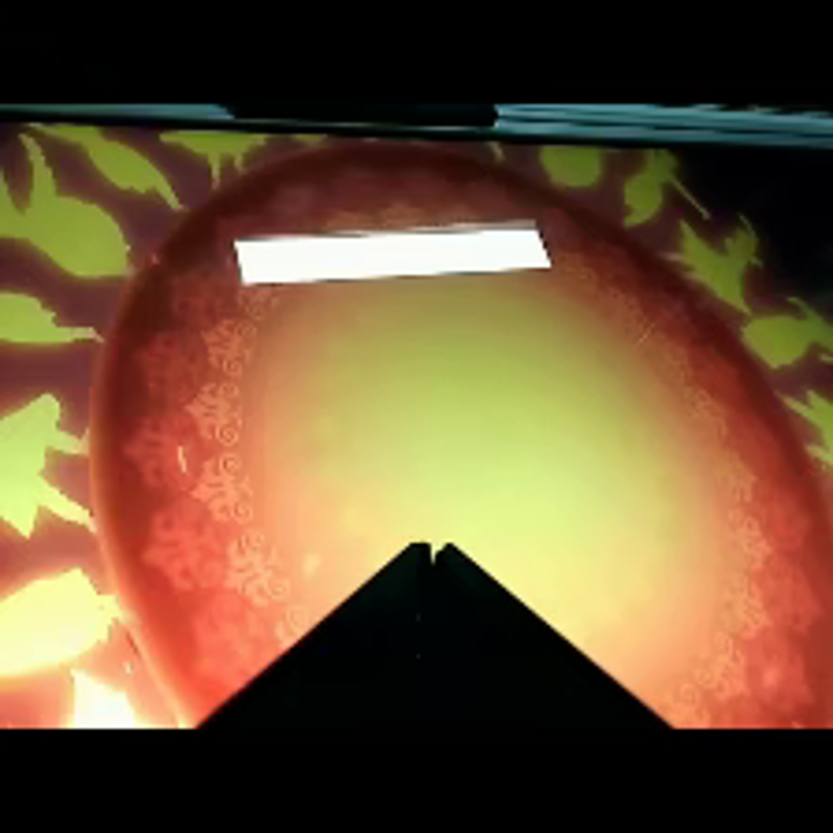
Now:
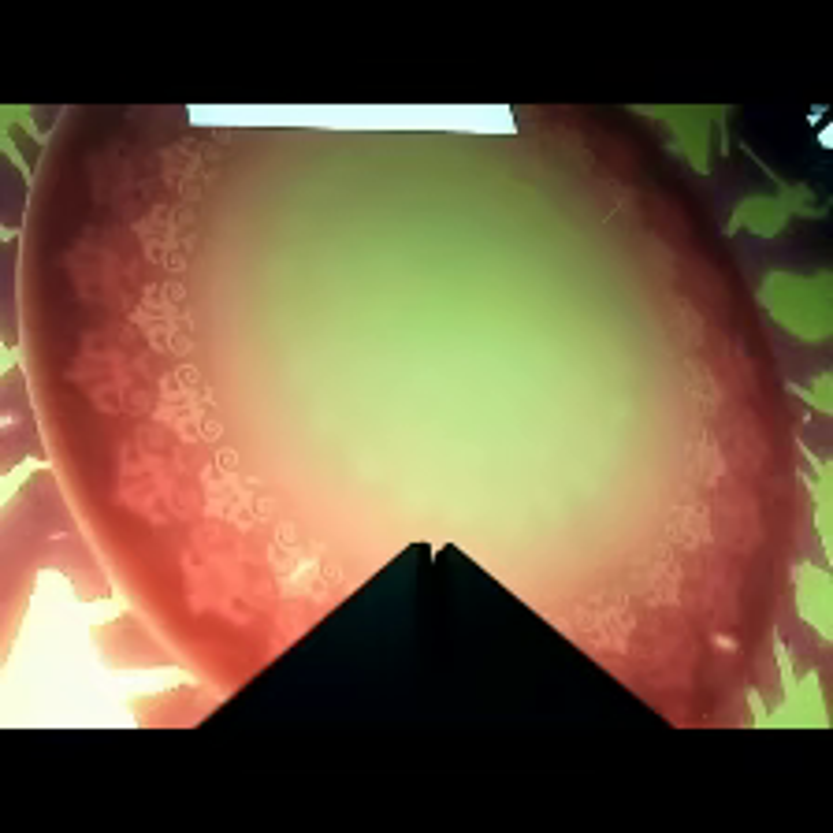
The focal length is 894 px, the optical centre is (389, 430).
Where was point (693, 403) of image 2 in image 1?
[735, 501]
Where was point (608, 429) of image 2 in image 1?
[651, 532]
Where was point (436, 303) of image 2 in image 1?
[473, 421]
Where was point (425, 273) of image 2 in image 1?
[461, 394]
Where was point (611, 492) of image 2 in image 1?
[660, 594]
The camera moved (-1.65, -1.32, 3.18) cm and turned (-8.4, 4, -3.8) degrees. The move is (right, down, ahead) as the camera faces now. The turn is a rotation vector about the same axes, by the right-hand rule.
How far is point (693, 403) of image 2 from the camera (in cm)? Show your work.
Same point in image 1: (735, 501)
Lens distortion: small
Without the rotation = (735, 501) rotated by (8.4, -4, 3.8) degrees = (663, 390)
Parallax in x = 663 − 693 = -30 px
Pixels from centre = 663 − 389 = 274 px
Depth = (focal length × move right − pixels from centre × move ahead) ÷ parallax = (894 × (-1.65) − 274 × 3.18) ÷ (-30) = (-1475.1 − 871.32) ÷ (-30) = -2346.42 ÷ (-30) = 78.2 cm
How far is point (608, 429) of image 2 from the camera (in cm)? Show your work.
Same point in image 1: (651, 532)
Lens distortion: small
Without the rotation = (651, 532) rotated by (8.4, -4, 3.8) degrees = (580, 415)
Parallax in x = 580 − 608 = -28 px
Pixels from centre = 580 − 389 = 191 px
Depth = (focal length × move right − pixels from centre × move ahead) ÷ parallax = (894 × (-1.65) − 191 × 3.18) ÷ (-28) = (-1475.1 − 607.38) ÷ (-28) = -2082.48 ÷ (-28) = 74.4 cm
